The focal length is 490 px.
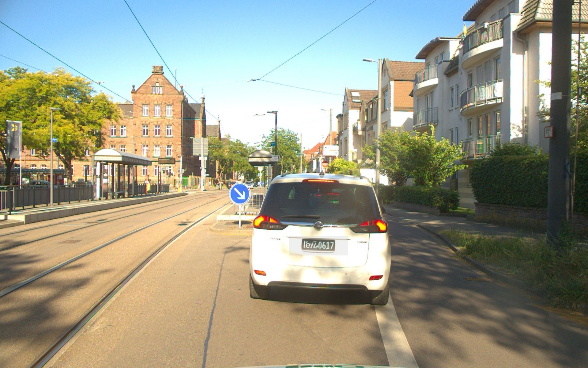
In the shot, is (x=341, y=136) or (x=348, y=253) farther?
(x=341, y=136)

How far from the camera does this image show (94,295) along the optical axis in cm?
670

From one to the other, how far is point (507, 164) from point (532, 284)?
32.6ft

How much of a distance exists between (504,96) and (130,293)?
23.6m

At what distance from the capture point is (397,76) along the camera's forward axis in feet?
165

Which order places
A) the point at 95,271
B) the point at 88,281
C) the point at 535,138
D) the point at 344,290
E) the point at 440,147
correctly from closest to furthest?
the point at 344,290
the point at 88,281
the point at 95,271
the point at 535,138
the point at 440,147

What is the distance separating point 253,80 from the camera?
21.2 meters

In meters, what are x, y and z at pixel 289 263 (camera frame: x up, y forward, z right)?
(-0.93, 5.86, -0.11)

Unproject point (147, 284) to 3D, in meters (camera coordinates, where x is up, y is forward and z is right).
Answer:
(-1.49, 7.52, -2.30)

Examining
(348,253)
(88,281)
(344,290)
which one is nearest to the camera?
(348,253)

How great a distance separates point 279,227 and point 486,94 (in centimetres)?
2378

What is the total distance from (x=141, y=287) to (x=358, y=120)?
58.3 metres

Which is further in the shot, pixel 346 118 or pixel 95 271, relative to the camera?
pixel 346 118

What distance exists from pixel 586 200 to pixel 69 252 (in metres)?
12.5

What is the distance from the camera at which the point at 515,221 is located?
16346 millimetres

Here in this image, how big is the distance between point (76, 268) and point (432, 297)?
612 cm

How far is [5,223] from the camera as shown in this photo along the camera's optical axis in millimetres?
16348

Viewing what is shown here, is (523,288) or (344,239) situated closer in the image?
(344,239)

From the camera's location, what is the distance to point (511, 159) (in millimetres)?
16580

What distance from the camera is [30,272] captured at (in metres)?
8.40

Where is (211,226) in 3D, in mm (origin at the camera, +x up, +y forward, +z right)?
(-1455, 16698, -2949)

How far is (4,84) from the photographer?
5734cm

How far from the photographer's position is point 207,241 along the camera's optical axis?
41.5 feet
